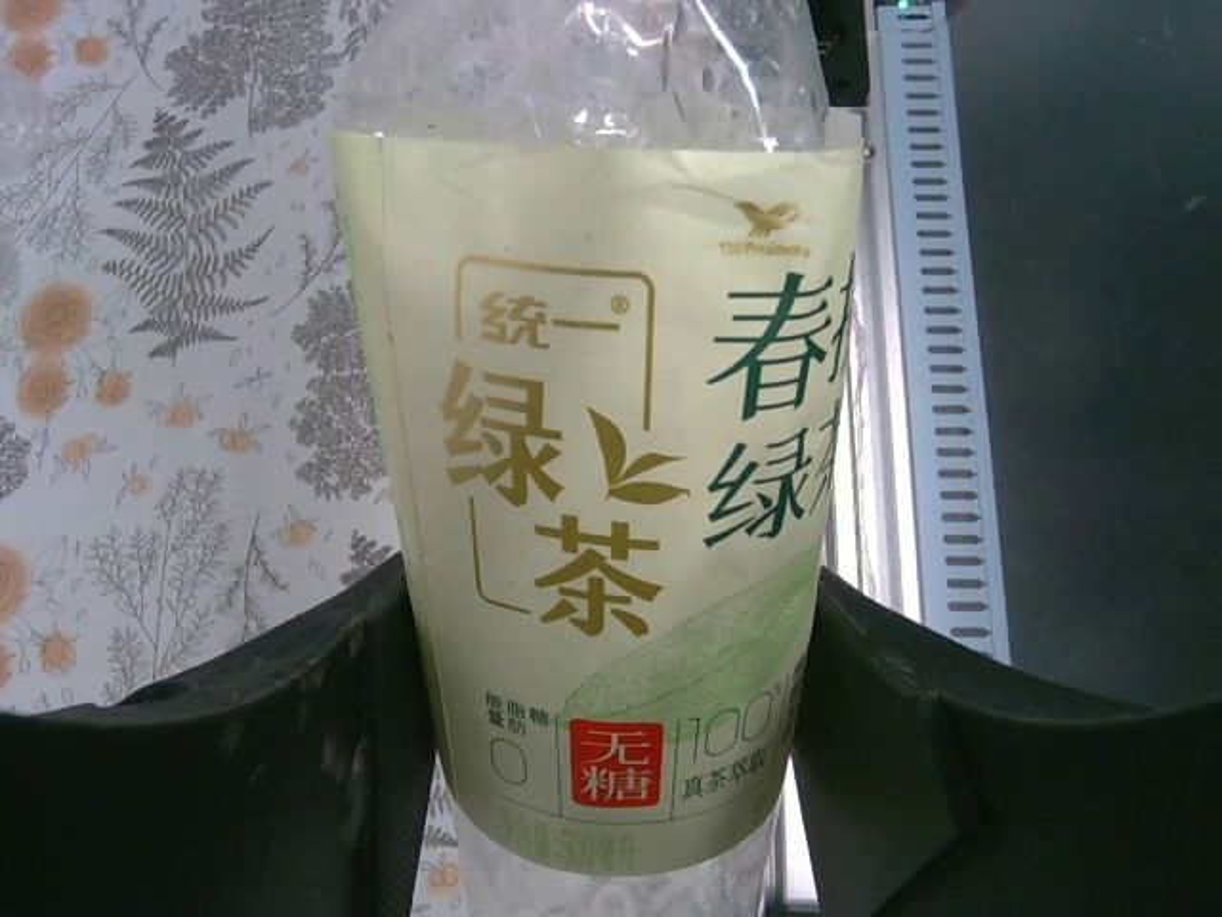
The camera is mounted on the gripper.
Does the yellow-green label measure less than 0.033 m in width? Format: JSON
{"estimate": false}
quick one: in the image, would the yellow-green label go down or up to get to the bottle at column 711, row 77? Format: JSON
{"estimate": "up"}
